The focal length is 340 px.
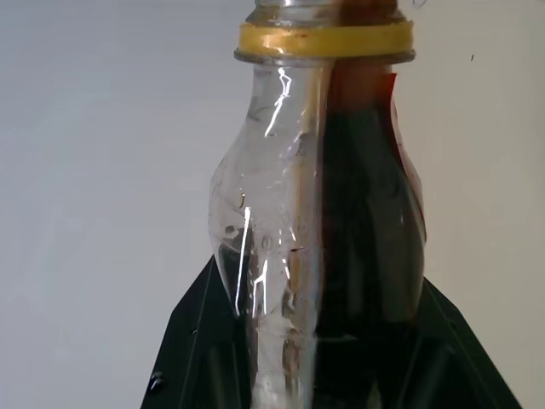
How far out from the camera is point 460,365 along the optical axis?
6.2 cm

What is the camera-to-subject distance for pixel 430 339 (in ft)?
0.217

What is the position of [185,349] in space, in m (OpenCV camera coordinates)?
(-0.016, 0.026, 0.060)

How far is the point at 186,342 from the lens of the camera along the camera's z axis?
2.40 inches

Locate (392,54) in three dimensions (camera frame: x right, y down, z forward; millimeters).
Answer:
(22, -28, 60)

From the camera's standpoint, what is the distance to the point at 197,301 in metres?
0.069

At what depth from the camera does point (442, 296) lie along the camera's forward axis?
0.077 metres

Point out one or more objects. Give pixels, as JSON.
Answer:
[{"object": "bottle", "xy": [324, 213]}]

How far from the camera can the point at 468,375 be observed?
6.1 centimetres

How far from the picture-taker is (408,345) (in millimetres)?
68

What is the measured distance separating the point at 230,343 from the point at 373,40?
0.061m

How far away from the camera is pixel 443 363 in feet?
0.212
